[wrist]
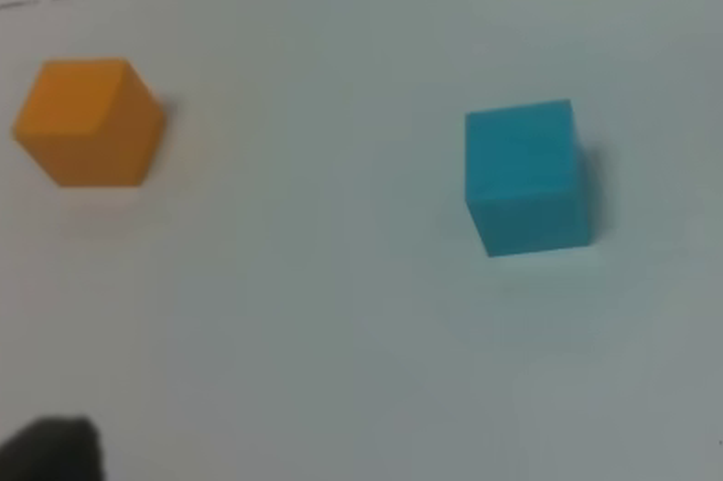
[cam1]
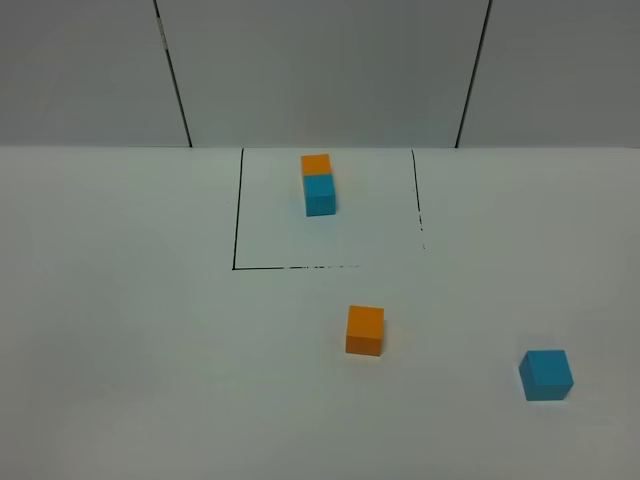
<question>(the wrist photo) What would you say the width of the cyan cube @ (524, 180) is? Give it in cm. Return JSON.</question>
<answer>{"result_cm": 4.3}</answer>
